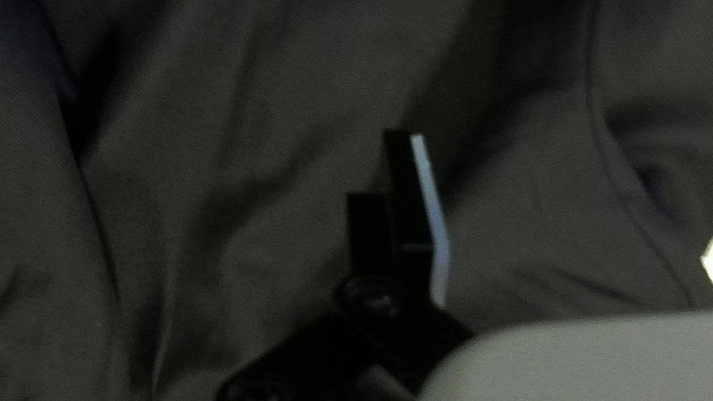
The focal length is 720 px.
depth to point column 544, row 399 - 71 mm.
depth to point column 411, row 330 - 97 mm.
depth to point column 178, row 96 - 221 mm.
